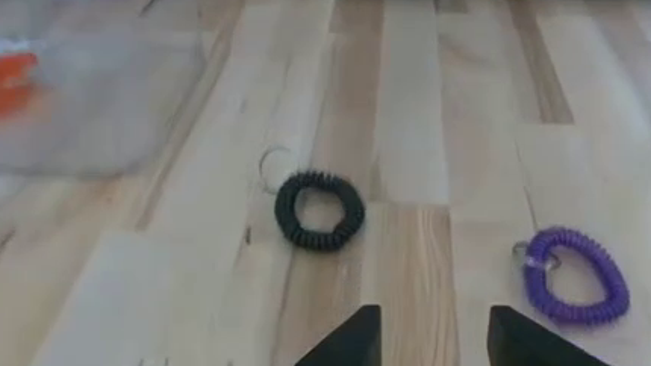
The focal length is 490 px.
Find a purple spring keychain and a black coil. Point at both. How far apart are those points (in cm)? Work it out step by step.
Purple spring keychain: at (539, 262), depth: about 23.0 cm
Black coil: at (318, 241), depth: about 23.7 cm
Difference across the image: about 10.5 cm
Depth difference = 23.7 - 23.0 = 0.7 cm
Straight-line distance = sqrt(difference across the image^2 + depth difference^2) = sqrt(10.5^2 + 0.7^2) = 10.5 cm
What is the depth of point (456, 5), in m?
0.431
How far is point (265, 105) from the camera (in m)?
0.320
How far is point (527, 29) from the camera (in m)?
0.405
